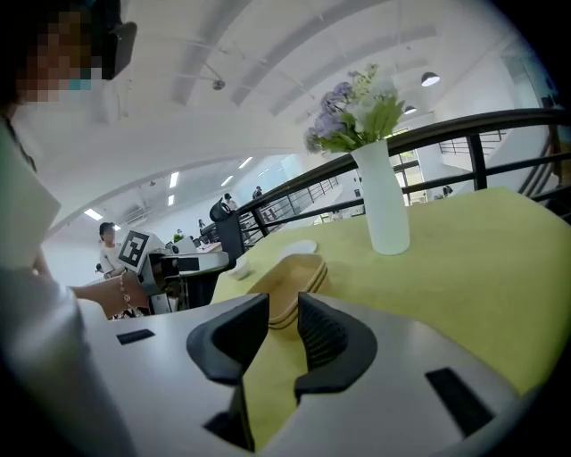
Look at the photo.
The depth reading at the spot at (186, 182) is 148.5 in.
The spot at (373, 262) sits 10.4 in from the camera.
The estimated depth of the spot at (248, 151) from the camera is 120.2 in.
